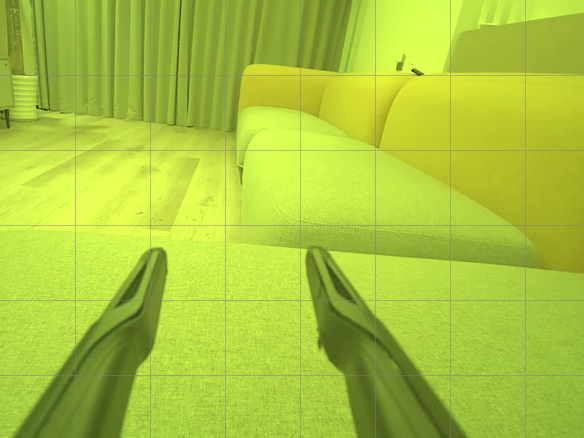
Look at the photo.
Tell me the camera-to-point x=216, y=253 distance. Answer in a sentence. In camera coordinates, point x=216, y=253 has a depth of 0.40 meters.
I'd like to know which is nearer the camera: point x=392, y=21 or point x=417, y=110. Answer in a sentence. Looking at point x=392, y=21 and point x=417, y=110, what sits nearer the lens is point x=417, y=110.
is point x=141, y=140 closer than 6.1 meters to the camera Yes.
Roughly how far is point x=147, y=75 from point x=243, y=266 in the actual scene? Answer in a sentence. The actual distance between point x=147, y=75 and point x=243, y=266 is close to 3.50 meters.
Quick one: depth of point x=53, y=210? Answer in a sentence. Seen from the camera, point x=53, y=210 lies at a depth of 1.20 meters.
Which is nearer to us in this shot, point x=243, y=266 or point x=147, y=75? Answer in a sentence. Depth-wise, of point x=243, y=266 and point x=147, y=75, the nearer is point x=243, y=266.
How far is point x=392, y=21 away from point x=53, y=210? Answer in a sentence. A straight line from point x=392, y=21 to point x=53, y=210 would be 2.35 meters long.
